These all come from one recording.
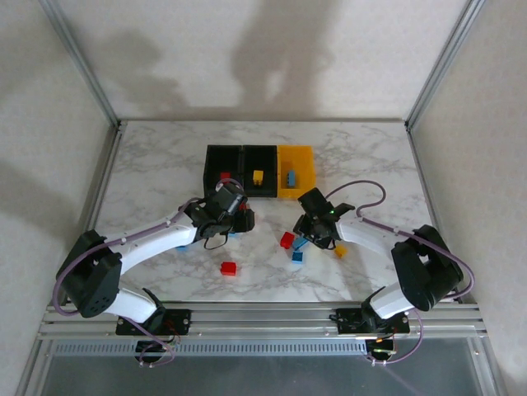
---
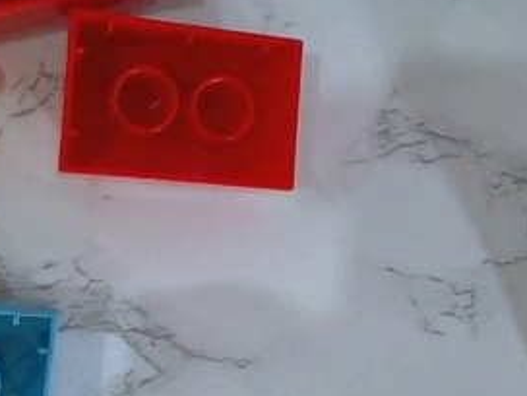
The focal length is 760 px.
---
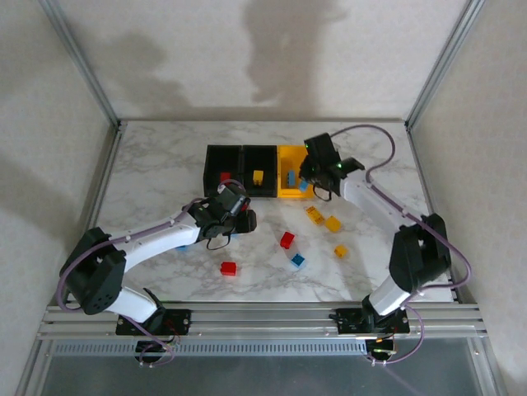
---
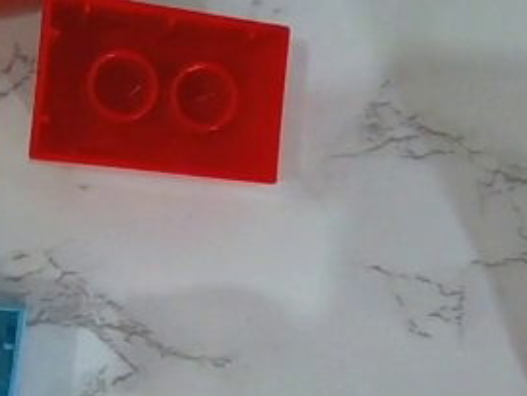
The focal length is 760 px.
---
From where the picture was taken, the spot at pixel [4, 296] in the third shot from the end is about 16.3 cm away.
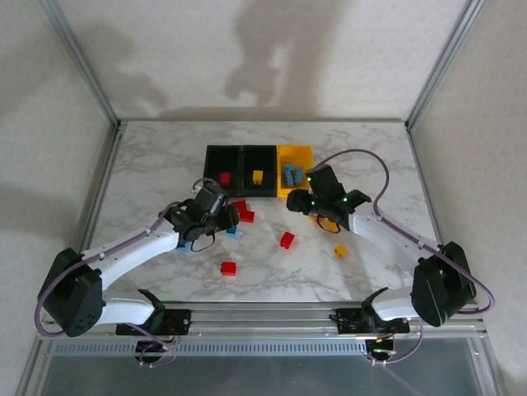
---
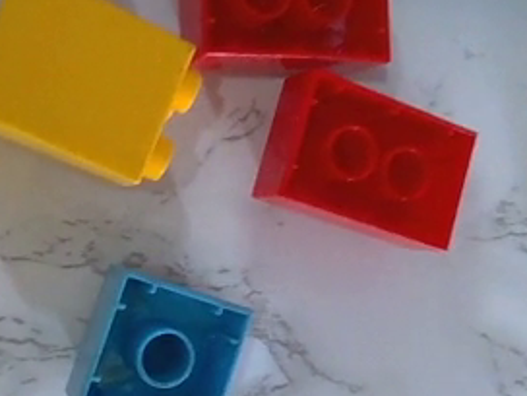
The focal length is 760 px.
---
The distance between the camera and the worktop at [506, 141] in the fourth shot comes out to 19.5 cm.
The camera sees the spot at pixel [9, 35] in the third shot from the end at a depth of 15.8 cm.
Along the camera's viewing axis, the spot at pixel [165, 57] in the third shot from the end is 14.8 cm out.
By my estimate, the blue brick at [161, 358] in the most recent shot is 16.8 cm from the camera.
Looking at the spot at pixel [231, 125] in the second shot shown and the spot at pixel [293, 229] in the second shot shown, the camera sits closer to the spot at pixel [231, 125] in the second shot shown.
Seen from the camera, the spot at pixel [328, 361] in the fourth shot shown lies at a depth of 18.0 cm.
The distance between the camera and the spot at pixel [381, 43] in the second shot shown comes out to 19.1 cm.
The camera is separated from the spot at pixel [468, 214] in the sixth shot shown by 22.1 cm.
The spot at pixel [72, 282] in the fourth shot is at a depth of 16.2 cm.
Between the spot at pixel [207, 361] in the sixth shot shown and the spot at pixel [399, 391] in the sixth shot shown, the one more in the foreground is the spot at pixel [207, 361] in the sixth shot shown.
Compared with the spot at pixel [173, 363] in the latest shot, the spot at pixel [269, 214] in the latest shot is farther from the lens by 3.0 cm.
